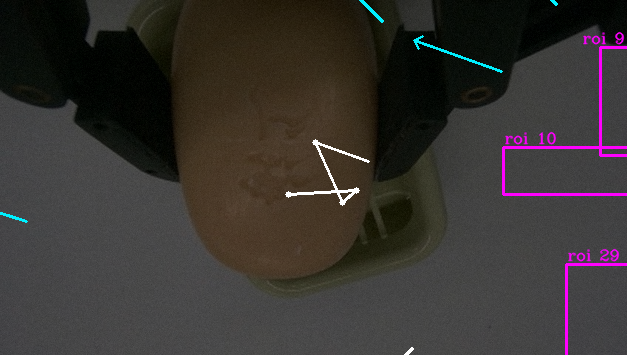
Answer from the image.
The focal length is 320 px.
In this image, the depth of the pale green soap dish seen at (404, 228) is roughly 13.3 centimeters.
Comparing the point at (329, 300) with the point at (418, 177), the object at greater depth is the point at (329, 300).
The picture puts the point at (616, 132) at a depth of 13.9 centimeters.
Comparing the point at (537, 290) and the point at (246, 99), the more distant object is the point at (537, 290).
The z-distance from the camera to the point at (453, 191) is 15.2 centimeters.
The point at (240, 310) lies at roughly 18.3 centimeters from the camera.
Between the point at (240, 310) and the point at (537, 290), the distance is 16.7 centimeters.
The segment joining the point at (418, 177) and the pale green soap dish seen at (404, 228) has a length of 2.8 centimeters.
